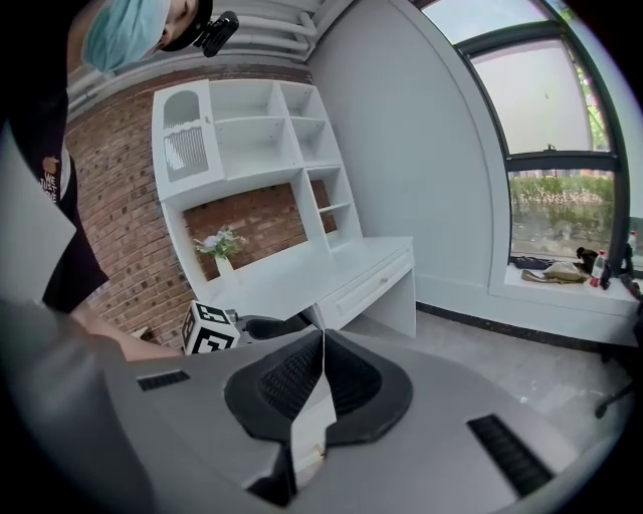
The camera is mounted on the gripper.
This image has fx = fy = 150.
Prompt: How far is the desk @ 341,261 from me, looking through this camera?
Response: 719 mm

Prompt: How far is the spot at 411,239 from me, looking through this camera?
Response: 742 mm

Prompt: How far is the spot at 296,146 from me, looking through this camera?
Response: 738 mm

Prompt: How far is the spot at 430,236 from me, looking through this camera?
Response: 896 mm

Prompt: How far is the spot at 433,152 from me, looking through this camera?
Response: 669 mm

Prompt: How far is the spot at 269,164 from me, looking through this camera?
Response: 872 mm

